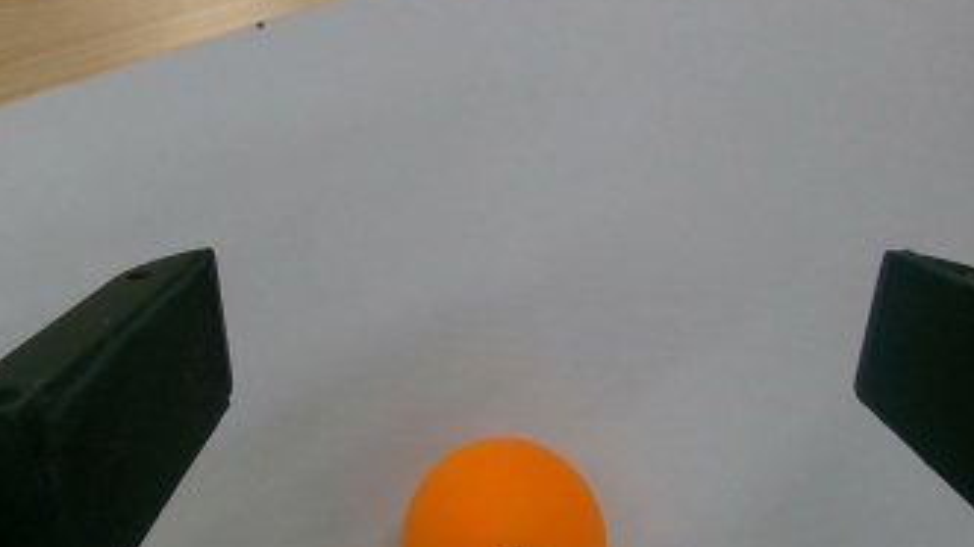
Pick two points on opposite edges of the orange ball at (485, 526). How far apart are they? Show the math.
Real size ≈ 3.8 cm
Edges: (404, 526), (604, 526)
Size in pixels = 604 - 404 = 200 px
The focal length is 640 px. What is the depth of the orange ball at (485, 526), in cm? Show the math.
Depth = focal length · real size / size in pixels = 640 · 3.8 / 200 = 12.2 cm
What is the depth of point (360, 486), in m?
0.15
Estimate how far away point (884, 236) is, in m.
0.21
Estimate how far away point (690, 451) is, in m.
0.16
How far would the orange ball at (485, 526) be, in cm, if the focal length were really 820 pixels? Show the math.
Depth = focal length · real size / size in pixels = 820 · 3.8 / 200 = 15.6 cm
